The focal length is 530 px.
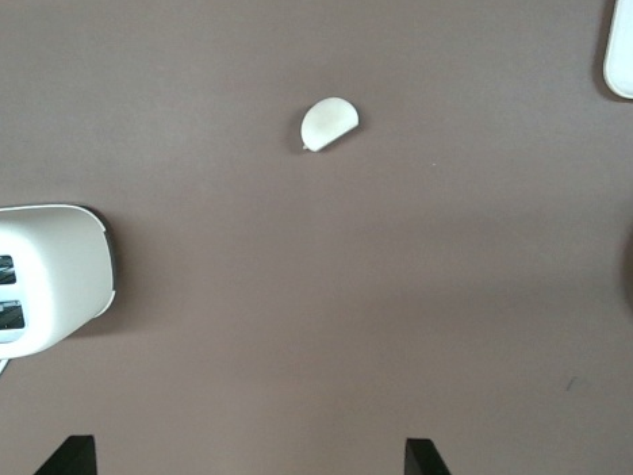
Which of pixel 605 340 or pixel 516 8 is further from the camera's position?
pixel 605 340

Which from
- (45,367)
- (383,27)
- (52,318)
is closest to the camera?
(52,318)

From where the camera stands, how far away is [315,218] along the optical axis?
605mm

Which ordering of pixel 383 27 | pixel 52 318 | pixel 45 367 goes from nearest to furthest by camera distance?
pixel 52 318 → pixel 383 27 → pixel 45 367

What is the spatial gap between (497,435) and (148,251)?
0.48m

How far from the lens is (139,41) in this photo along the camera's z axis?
572 millimetres

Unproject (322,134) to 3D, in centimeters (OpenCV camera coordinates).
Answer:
(0.6, -10.8, 56.1)

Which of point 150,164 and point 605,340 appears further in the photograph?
point 605,340

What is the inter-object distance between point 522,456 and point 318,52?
54.3 centimetres

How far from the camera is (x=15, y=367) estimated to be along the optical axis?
0.62 metres

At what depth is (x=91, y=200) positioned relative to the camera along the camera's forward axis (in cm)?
59.4

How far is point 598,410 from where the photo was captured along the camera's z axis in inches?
25.46

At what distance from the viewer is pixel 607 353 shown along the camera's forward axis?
2.092 ft

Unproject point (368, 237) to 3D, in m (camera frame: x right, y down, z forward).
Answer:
(0.059, 0.001, 0.609)

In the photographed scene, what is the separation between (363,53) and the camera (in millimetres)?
583

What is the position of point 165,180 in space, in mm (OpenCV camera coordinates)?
(-172, -65, 593)

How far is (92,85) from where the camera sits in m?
0.58

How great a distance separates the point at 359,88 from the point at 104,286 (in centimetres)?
35.5

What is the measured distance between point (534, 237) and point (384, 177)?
0.610ft

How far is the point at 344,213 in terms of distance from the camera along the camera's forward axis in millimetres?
605

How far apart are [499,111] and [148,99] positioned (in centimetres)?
38.8
